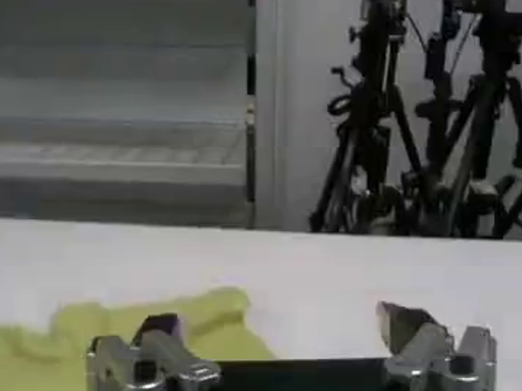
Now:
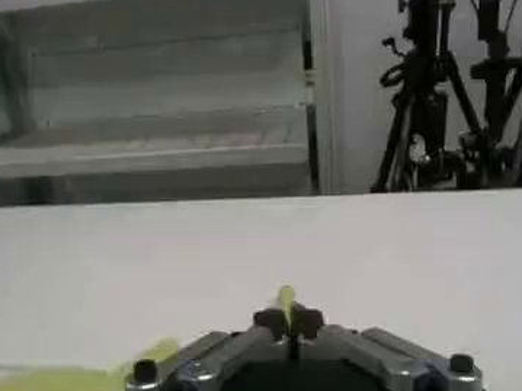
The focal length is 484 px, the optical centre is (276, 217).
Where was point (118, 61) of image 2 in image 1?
[53, 59]
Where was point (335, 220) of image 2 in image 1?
[261, 259]
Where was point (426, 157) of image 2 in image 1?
[367, 191]
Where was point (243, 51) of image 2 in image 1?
[189, 63]
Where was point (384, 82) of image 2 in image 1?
[331, 109]
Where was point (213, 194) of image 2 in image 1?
[145, 208]
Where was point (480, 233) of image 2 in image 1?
[413, 287]
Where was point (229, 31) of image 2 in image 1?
[175, 40]
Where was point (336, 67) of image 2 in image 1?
[284, 90]
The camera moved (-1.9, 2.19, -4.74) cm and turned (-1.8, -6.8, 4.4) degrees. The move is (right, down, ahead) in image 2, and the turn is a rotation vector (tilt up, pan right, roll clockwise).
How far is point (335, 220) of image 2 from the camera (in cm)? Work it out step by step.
In image 1: (261, 259)
Lens distortion: small
With the camera's turn undone = (261, 259) rotated by (1.8, 6.8, -4.4) degrees = (321, 243)
Shift in y = 243 - 220 = 23 px
Pixels from centre = 243 - 217 = 26 px
Depth = (focal length * move down - pixels from centre * move ahead) / shift = (484 * 2.19 - 26 * (-4.74)) / 23 = (1059.96 - (-123.24)) / 23 = 1183.2 / 23 = 51.4 cm
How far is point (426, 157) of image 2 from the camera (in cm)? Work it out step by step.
In image 1: (367, 191)
Lens distortion: small
With the camera's turn undone = (367, 191) rotated by (1.8, 6.8, -4.4) degrees = (425, 165)
Shift in y = 165 - 157 = 8 px, too small to triangulate
Estimated depth: about 100.7 cm
